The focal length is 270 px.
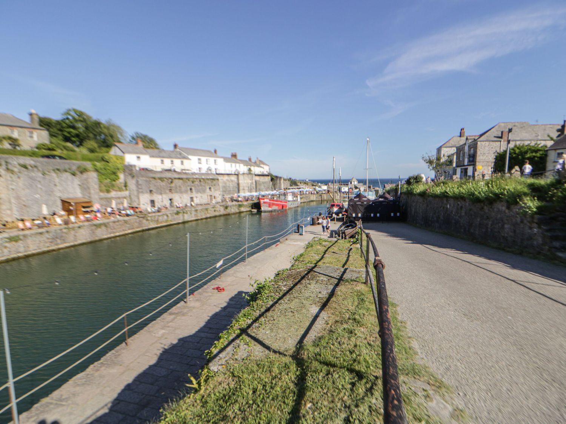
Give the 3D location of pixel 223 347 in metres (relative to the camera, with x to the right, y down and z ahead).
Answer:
(-0.99, 2.26, 4.51)

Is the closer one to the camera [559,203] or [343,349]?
[343,349]

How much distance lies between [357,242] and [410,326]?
26.6ft

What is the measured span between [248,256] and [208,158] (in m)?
63.2

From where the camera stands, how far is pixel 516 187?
11812mm

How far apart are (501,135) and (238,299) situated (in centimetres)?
4629

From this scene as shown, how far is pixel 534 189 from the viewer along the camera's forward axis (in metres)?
11.4

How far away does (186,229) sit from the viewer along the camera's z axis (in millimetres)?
35438

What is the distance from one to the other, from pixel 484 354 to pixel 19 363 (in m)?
13.3

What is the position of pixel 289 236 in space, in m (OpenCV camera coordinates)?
(0.59, 2.05, 22.91)

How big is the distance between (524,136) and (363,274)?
45635 millimetres

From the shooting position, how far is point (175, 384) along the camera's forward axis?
5762 millimetres

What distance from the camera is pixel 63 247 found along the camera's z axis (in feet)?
77.8

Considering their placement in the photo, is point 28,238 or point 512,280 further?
point 28,238

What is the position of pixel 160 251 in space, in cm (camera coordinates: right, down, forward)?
(-1072, 347, 2362)

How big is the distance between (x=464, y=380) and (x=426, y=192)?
19866mm

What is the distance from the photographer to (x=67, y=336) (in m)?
10.7

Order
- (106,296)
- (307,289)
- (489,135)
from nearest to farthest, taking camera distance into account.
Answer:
(307,289) → (106,296) → (489,135)

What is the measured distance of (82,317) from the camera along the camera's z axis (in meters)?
12.2

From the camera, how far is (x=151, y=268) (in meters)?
19.1

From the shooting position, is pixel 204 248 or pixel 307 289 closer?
pixel 307 289

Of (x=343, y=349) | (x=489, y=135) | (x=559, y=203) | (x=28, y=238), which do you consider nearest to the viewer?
(x=343, y=349)

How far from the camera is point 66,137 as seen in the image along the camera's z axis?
59.9 metres
